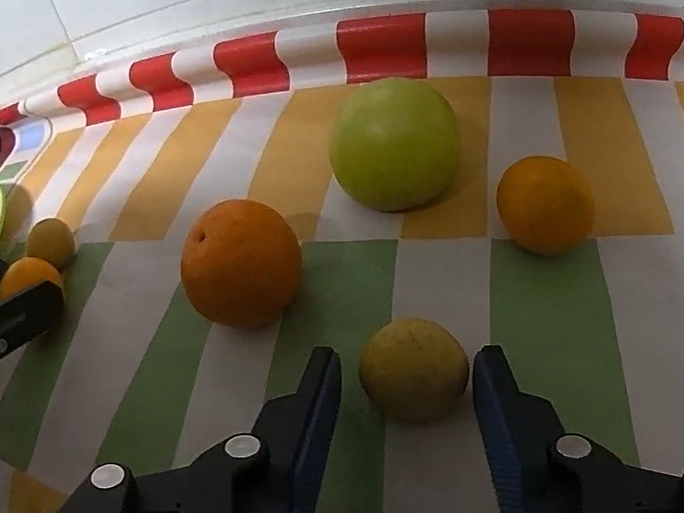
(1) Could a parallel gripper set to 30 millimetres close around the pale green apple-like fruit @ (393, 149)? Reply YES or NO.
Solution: NO
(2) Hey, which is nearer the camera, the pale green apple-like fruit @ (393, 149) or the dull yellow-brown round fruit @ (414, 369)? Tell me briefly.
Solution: That's the dull yellow-brown round fruit.
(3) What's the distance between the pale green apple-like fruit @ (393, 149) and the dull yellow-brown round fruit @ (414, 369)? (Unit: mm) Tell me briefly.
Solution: About 76 millimetres apart.
